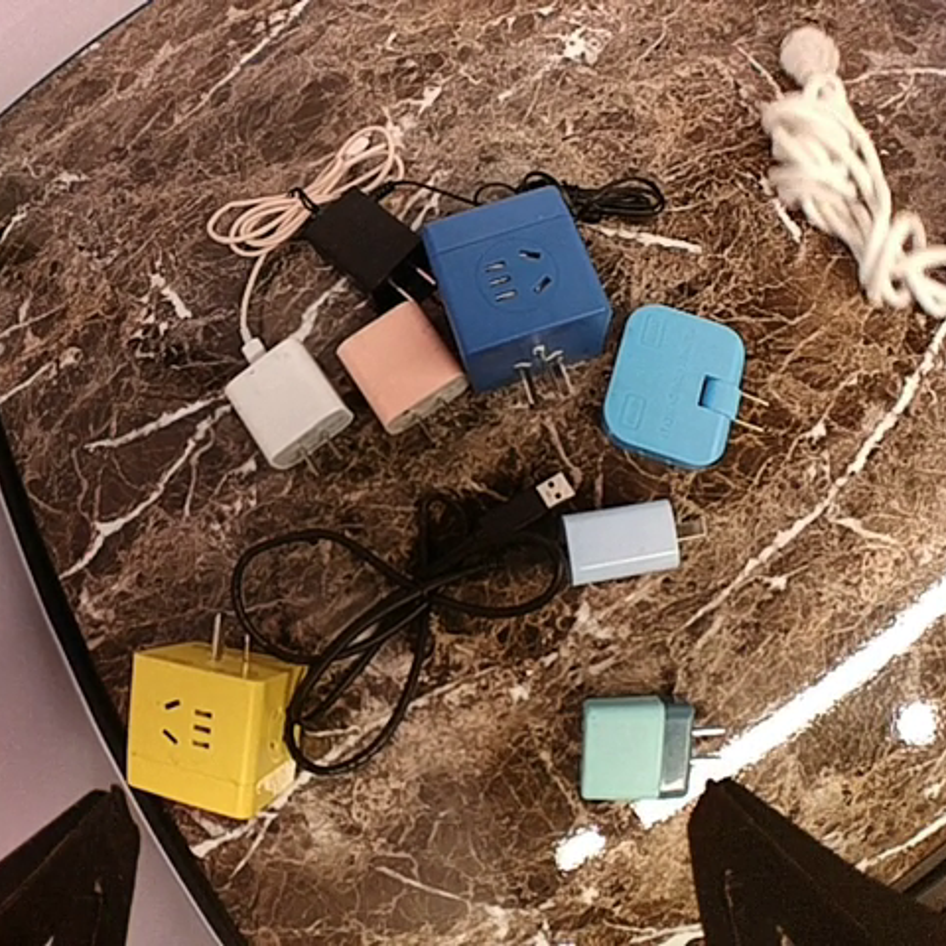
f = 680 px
If the arm must stay on the far side of the blue square adapter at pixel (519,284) from the white charger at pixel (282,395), which side of the blue square adapter should it be on, right or left? Return JSON. -> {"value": "right"}
If a tool sits on the right side of the white charger in the camera's view and pushes it sideways, will the white charger move away from the gripper? Return JSON. -> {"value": "yes"}
